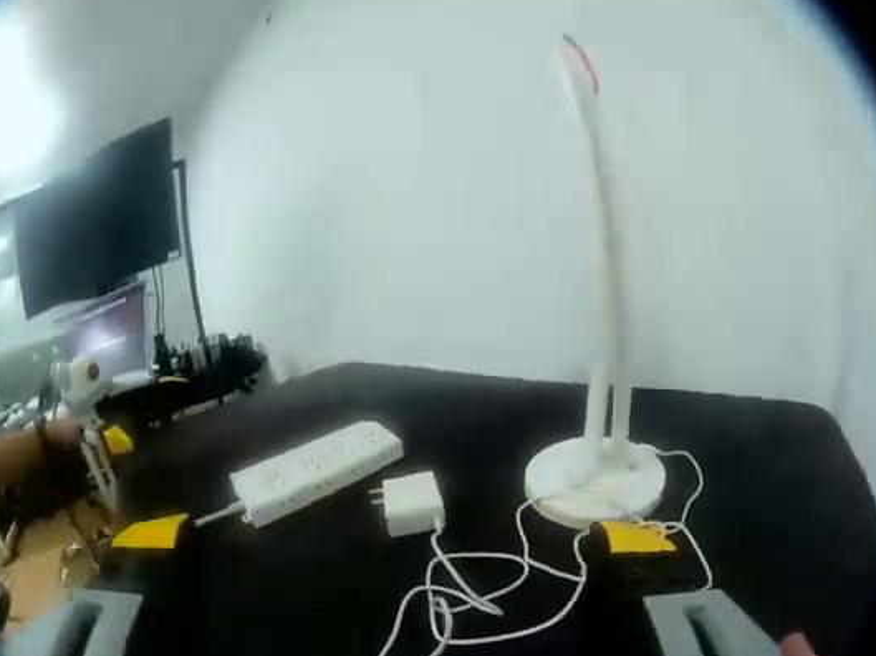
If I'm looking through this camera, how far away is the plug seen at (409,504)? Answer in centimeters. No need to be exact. 29 cm.
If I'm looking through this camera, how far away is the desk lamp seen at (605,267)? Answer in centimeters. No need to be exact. 24 cm.
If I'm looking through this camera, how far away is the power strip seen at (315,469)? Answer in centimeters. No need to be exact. 37 cm.
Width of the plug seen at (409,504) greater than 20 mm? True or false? True.
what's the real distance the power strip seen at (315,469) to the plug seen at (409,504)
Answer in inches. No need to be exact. 5 in.
